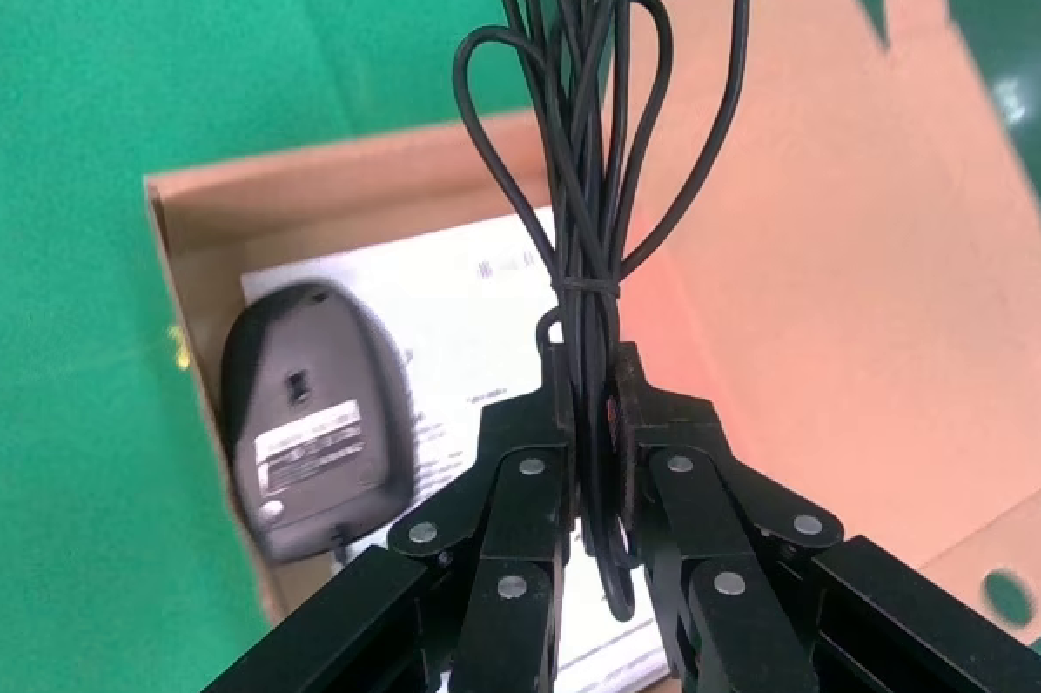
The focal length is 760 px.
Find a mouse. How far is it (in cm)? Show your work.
Position in the image: (314, 389)
Opposite edges: (291, 283), (339, 551)
Size in the image = √((339 − 291)² + (551 − 283)²) = 272 px
True size ≈ 9.1 cm
Depth = focal length × true size / size in the image = 760 × 9.1 / 272 = 25.4 cm
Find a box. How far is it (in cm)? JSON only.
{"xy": [853, 302], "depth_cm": 38.3}
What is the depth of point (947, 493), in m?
0.372
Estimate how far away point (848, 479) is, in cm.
35.1
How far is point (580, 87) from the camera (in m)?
0.132
